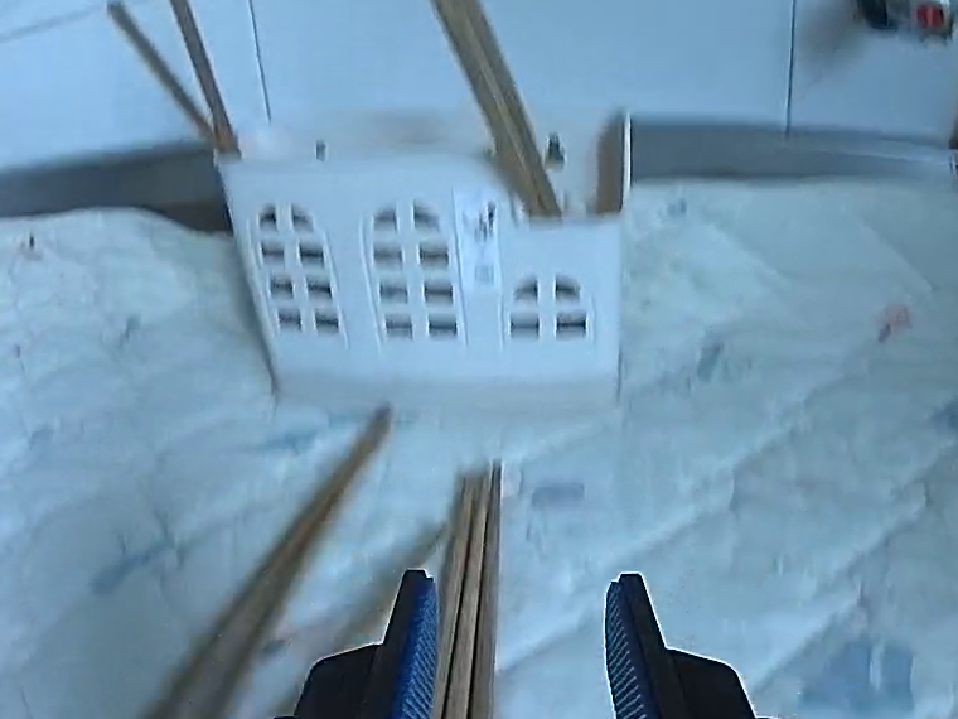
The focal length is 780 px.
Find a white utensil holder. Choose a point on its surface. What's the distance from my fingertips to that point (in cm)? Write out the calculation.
Where the fingertips would meet: pixel (519, 615), depth ≈ 12.9 cm
White utensil holder: pixel (400, 280), depth ≈ 36.0 cm
Ahead = object depth - fingertip depth = 36.0 - 12.9 = 23.1 cm
Right of the fingertips ≈ -5.4 cm
Down from the fingertips ≈ -9.3 cm
Distance = √(ahead² + right² + down²) = √(23.1² + (-5.4)² + (-9.3)²) = 25.5 cm
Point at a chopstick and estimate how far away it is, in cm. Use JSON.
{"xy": [217, 121], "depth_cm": 32.8}
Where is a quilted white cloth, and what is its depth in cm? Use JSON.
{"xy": [855, 502], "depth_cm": 33.0}
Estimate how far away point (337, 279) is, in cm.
36.7
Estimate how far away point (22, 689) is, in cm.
26.4
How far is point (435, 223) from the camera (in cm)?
34.0
